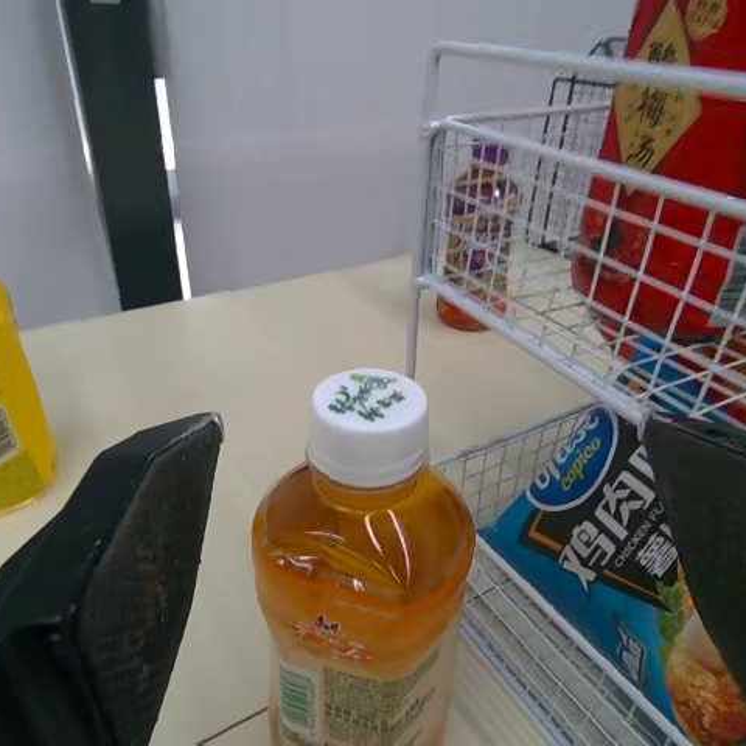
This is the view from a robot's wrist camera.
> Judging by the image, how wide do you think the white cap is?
About 2.9cm.
